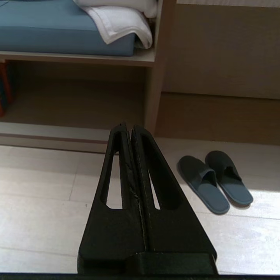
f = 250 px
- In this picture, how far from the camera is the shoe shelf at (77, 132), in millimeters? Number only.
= 1071
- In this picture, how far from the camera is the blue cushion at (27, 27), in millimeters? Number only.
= 791
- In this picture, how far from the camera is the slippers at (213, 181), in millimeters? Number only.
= 940
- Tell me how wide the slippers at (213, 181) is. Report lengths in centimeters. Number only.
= 10.2
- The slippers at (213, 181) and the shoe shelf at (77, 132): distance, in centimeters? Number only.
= 57.4
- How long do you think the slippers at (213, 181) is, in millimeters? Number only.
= 261
